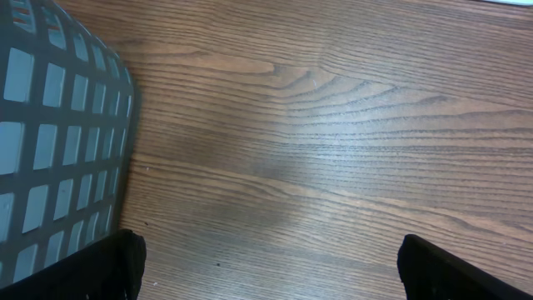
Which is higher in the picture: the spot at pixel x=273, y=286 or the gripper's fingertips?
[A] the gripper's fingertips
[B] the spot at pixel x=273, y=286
A
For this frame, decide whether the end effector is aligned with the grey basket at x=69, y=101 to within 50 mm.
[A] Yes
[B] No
B
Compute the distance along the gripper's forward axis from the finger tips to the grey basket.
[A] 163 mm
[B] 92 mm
B
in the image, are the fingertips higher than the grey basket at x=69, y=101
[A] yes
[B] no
B
